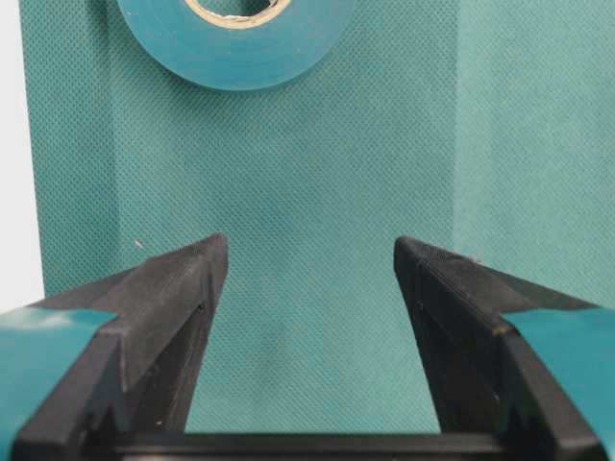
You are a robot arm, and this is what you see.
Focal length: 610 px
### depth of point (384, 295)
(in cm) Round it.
20

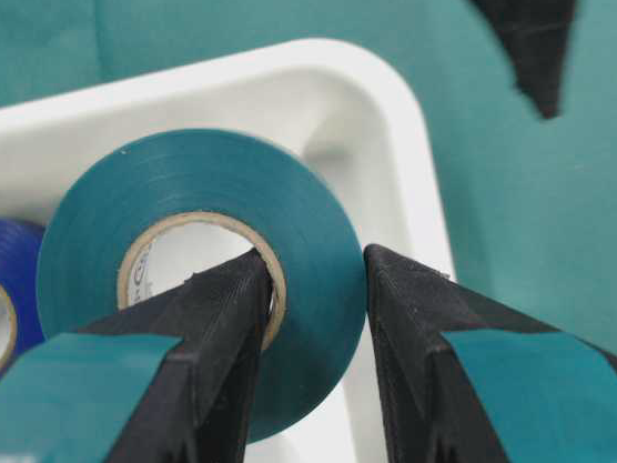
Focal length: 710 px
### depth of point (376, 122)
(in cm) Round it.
19

